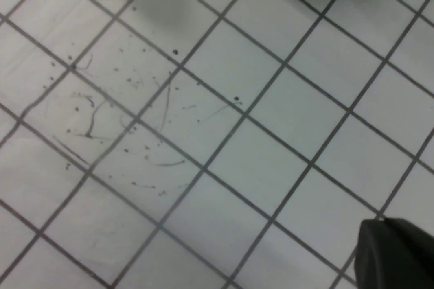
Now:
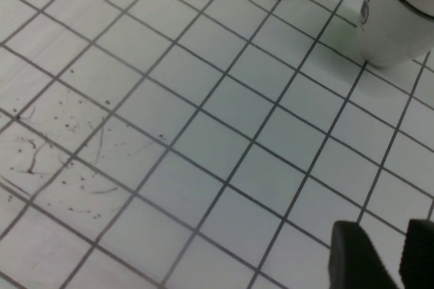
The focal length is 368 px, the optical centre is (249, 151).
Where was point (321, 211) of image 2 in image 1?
[428, 207]
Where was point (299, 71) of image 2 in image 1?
[420, 14]
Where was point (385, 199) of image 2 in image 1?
out of view
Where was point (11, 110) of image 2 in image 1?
[66, 57]
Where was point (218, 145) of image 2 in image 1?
[305, 114]
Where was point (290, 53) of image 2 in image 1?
out of view
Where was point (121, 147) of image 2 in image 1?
[190, 110]
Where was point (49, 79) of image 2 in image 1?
[108, 18]
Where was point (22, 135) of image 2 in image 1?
[79, 90]
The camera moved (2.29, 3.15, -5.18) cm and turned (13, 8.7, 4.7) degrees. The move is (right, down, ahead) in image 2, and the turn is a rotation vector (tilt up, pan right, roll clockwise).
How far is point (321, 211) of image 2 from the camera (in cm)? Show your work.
Match in image 1: (428, 207)
Lens distortion: small
Corrected for the turn = (428, 207) rotated by (-13, -8.7, -4.7) degrees = (378, 278)
Parallax in y = 278 - 211 = 67 px
Pixels from centre = 278 - 151 = 127 px
Depth = (focal length * move down - pixels from centre * move ahead) / parallax = (368 * 3.15 - 127 * (-5.18)) / 67 = (1159.2 - (-657.86)) / 67 = 1817.06 / 67 = 27.1 cm
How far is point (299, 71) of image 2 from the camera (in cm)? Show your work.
Match in image 1: (420, 14)
Lens distortion: small
Corrected for the turn = (420, 14) rotated by (-13, -8.7, -4.7) degrees = (341, 98)
Parallax in x = 341 - 299 = 42 px
Pixels from centre = 341 - 249 = 92 px
Depth = (focal length * move right - pixels from centre * move ahead) / parallax = (368 * 2.29 - 92 * (-5.18)) / 42 = (842.72 - (-476.56)) / 42 = 1319.28 / 42 = 31.4 cm
